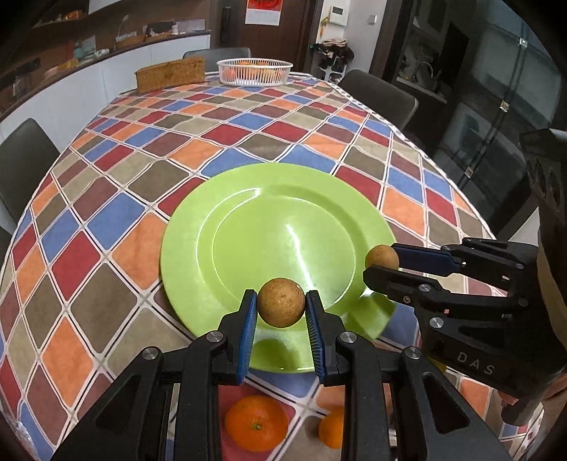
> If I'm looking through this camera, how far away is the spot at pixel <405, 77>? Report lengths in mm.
1694 millimetres
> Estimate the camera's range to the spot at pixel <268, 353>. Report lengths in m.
0.130 metres
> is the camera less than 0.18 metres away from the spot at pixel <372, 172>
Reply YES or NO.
NO
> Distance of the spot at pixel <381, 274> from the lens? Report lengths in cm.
12.6 centimetres
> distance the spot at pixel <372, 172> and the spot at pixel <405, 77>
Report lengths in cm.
261.8 centimetres
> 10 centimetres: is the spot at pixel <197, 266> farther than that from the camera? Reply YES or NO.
YES
